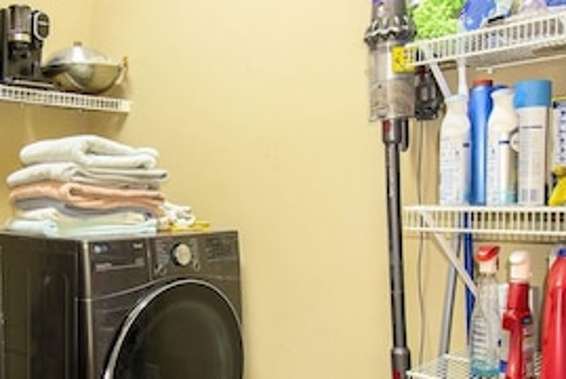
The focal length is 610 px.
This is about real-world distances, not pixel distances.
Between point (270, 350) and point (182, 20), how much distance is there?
127 centimetres

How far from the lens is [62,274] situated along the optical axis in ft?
5.10

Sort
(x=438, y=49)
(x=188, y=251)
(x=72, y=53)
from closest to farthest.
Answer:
(x=438, y=49) < (x=188, y=251) < (x=72, y=53)

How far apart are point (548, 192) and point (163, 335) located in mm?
1018

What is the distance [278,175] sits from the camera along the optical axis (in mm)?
2068

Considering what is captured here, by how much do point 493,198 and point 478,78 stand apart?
15.3 inches

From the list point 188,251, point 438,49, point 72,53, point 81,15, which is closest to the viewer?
point 438,49

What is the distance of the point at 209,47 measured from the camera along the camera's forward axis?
2.25m

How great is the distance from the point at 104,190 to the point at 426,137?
3.04ft

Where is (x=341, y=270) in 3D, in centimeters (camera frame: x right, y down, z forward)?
(16, 25, 193)

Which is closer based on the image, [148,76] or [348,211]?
[348,211]

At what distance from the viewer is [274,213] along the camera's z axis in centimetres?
207

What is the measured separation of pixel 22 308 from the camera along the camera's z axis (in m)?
1.67

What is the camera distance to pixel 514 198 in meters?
1.45

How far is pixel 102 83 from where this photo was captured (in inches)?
89.7

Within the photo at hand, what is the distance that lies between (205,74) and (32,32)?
648 mm

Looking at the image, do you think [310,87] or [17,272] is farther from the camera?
[310,87]

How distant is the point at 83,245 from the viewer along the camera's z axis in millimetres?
1523

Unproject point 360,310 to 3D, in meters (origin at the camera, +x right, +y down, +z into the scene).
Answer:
(0.21, 0.36, 1.89)

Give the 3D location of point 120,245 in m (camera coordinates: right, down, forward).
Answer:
(-0.45, 0.15, 1.61)

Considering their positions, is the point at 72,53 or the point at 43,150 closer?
the point at 43,150

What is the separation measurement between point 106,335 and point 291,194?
787mm

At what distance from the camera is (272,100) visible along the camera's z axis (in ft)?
6.84
